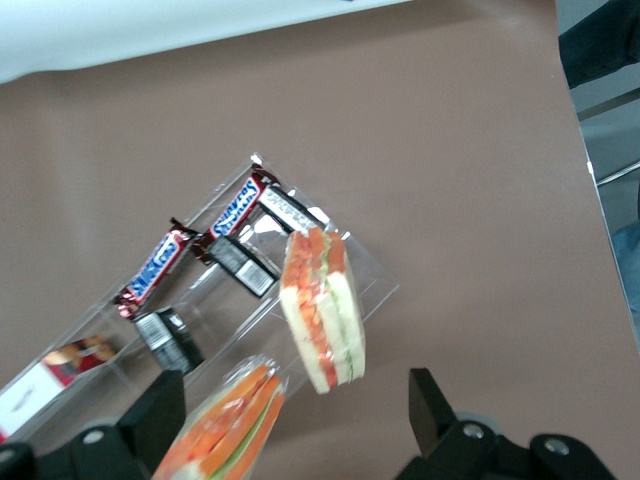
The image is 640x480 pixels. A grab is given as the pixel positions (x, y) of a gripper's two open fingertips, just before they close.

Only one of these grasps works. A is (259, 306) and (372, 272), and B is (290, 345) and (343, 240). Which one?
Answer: A

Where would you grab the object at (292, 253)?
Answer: [[275, 324], [369, 304]]

